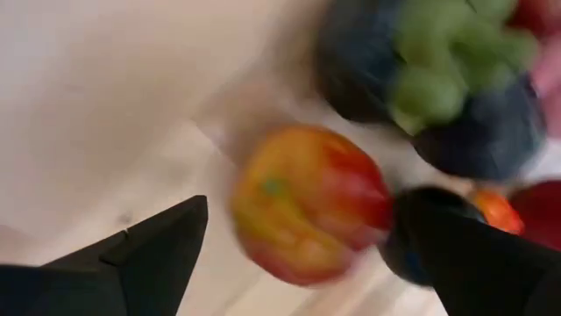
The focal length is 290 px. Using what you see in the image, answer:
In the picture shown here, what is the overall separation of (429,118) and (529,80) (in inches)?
2.72

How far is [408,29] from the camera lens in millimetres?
82

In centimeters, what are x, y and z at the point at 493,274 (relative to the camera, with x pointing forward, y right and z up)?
(6.8, 5.1, -2.8)

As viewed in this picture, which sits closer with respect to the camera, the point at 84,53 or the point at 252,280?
the point at 84,53

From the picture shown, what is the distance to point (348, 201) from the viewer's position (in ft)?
0.32

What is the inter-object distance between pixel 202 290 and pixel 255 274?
0.094ft

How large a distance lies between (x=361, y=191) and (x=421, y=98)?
3.6 cm

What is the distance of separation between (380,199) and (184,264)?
0.07 metres

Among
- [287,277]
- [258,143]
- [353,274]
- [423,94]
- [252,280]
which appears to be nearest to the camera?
[423,94]

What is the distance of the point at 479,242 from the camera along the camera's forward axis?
7.2 cm

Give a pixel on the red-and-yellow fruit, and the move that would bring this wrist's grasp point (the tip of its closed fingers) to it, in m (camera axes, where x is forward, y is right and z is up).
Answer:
(306, 206), offset (-0.009, -0.002, 0.002)

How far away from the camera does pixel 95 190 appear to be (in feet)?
0.36

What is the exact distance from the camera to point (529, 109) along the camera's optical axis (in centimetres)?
12.1

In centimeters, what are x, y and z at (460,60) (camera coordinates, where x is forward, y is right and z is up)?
(8.4, 5.3, 2.9)

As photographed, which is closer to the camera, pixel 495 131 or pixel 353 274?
pixel 495 131

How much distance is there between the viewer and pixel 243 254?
0.15m

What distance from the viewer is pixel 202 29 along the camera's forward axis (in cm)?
10.7

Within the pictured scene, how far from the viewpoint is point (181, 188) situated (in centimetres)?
12.3
